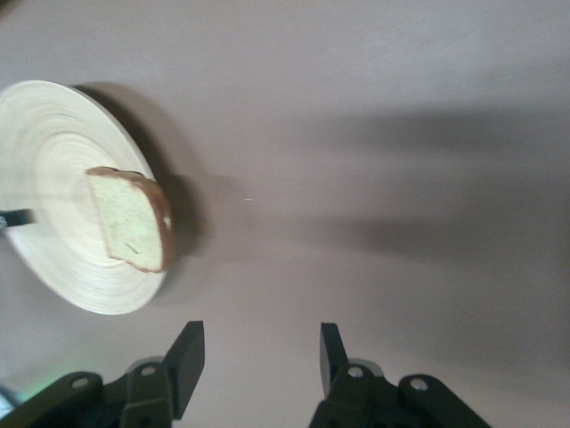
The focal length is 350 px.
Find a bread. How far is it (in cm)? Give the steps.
Pixel: (135, 216)
Endpoints: (123, 172), (150, 271)
Size in the image = √((150 - 123)² + (271 - 172)²) = 103 px
True size ≈ 11.0 cm
Depth = focal length × true size / size in the image = 350 × 11.0 / 103 = 37.4 cm
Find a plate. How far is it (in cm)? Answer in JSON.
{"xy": [58, 134], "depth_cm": 41.9}
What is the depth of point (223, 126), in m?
0.35
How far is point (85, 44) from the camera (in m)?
0.38
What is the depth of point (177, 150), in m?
0.39
